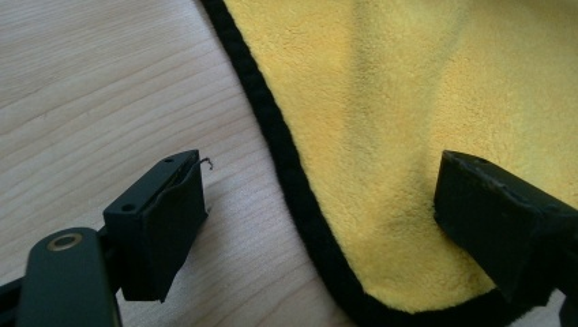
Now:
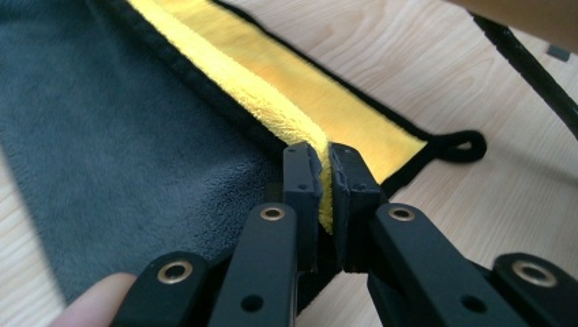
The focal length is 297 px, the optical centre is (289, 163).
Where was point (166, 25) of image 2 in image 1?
out of view
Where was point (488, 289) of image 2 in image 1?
on the gripper
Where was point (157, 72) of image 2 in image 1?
out of view
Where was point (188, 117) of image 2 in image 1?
out of view
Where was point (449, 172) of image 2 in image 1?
out of view
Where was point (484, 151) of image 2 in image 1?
out of view
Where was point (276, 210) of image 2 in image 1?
on the gripper
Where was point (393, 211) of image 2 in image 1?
on the gripper
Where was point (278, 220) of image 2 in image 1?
on the gripper
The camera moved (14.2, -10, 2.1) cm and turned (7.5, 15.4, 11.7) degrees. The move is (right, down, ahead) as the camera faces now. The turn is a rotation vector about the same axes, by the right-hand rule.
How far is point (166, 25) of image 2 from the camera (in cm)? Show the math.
In image 1: out of view, so can't triangulate
Depth ≈ 18.0 cm
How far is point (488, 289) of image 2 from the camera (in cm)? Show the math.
In image 1: it moves with the camera, so can't triangulate
Depth ≈ 5.0 cm
